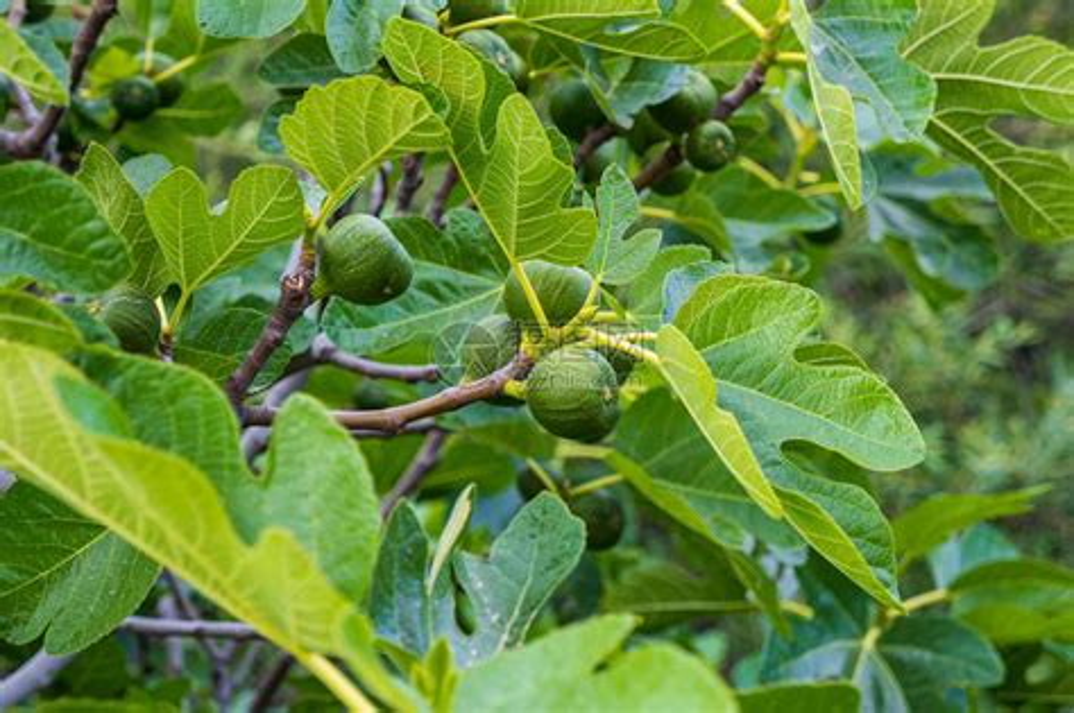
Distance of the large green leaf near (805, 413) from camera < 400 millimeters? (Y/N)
N
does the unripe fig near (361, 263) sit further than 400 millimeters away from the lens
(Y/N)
Y
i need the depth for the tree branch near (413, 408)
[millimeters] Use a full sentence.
Looking through the camera, the tree branch near (413, 408) is about 832 millimeters away.
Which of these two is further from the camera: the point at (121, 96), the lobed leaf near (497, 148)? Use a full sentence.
Of the point at (121, 96) and the lobed leaf near (497, 148), the camera is farther from the point at (121, 96).
